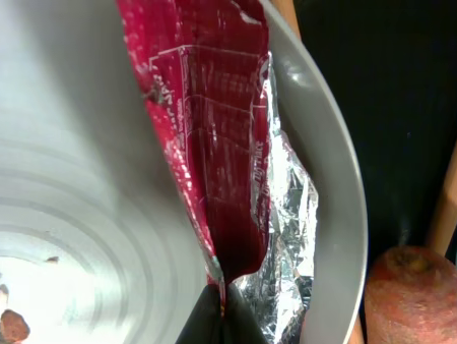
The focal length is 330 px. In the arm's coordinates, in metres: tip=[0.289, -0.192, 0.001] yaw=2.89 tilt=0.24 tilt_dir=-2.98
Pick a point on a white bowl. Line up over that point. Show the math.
White bowl: pixel (28, 146)
Where the gripper would land: (217, 283)
Gap right in the image ≈ -0.044 m
Gap up in the image ≈ 0.047 m
Image right, in the arm's axes = (cos(yaw), sin(yaw)) = (cos(2.89), sin(2.89)) = (-0.969, 0.249)
Image up, in the arm's axes = (-sin(yaw), cos(yaw)) = (-0.249, -0.969)
Move = gap right · image right + gap up · image up = -0.044 · (-0.969, 0.249) + 0.047 · (-0.249, -0.969) = (0.031, -0.056) m
Goal = tip + move = (0.289, -0.192) + (0.031, -0.056) = (0.320, -0.248) m
Distance to move = √(0.031² + (-0.056)²) = 0.064 m
Already lined up (within 0.02 m)? 0.064 ≥ 0.02, so no
